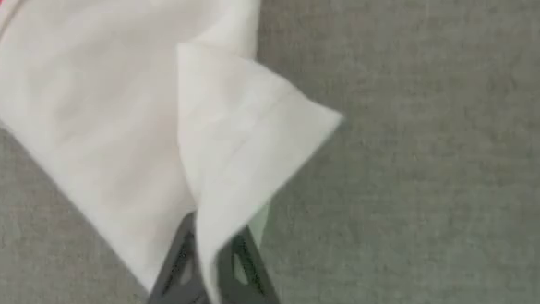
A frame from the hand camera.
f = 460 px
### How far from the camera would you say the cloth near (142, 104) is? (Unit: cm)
about 11.7 centimetres

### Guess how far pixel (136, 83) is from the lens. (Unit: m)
about 0.117 metres

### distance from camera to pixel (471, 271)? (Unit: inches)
about 4.8 inches

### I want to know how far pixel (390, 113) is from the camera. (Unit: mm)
about 129 millimetres

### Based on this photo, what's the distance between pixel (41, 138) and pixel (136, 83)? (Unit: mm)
about 28 millimetres

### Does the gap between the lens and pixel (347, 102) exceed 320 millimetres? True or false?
false

